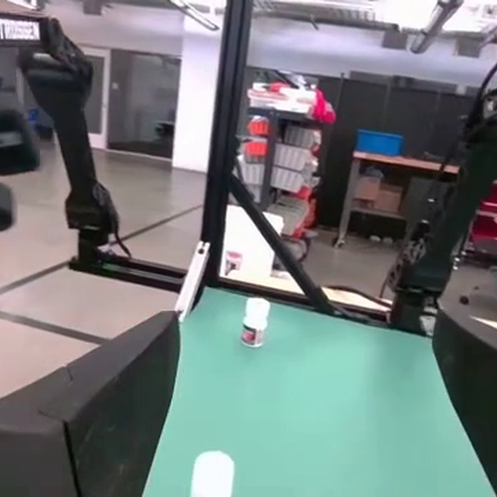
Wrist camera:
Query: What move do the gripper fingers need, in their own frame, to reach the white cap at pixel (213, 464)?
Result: left: 51 mm / down: 230 mm / forward: 177 mm
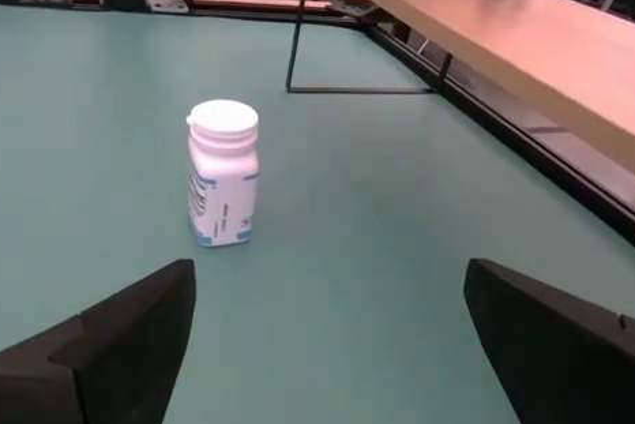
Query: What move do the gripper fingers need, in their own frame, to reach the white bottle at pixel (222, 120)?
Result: left: 47 mm / up: 10 mm / forward: 154 mm
